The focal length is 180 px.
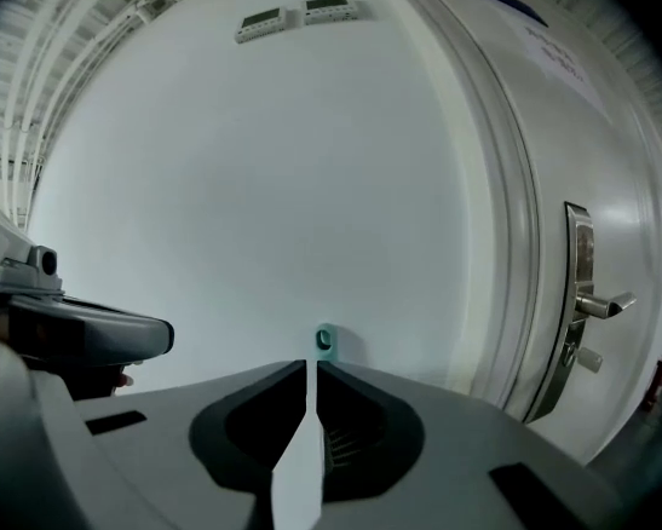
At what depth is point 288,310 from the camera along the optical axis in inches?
7.15

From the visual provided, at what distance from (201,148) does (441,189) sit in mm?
287

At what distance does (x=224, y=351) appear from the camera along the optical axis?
0.19m

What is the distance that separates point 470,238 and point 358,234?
11.2cm

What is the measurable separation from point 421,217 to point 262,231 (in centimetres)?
16.0

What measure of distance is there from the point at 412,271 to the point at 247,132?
23.8 centimetres

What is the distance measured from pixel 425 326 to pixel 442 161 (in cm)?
16.7

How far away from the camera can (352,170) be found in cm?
16.8

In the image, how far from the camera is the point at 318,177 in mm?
171

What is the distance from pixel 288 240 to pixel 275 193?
52 mm

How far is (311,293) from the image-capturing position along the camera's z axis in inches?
7.04

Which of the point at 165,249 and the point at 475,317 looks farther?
the point at 165,249

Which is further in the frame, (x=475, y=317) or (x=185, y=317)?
(x=185, y=317)

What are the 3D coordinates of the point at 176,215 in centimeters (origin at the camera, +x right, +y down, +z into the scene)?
(-20.1, -6.5, 18.7)

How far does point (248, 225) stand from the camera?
18.0 centimetres

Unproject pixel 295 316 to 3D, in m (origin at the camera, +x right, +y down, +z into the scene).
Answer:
(-0.036, 0.053, 0.181)

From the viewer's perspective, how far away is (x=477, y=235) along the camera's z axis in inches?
5.99

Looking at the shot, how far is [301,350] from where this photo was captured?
0.18 meters

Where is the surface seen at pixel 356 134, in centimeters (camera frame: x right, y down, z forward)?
(2.8, -13.3, 16.5)

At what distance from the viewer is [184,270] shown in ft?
0.62
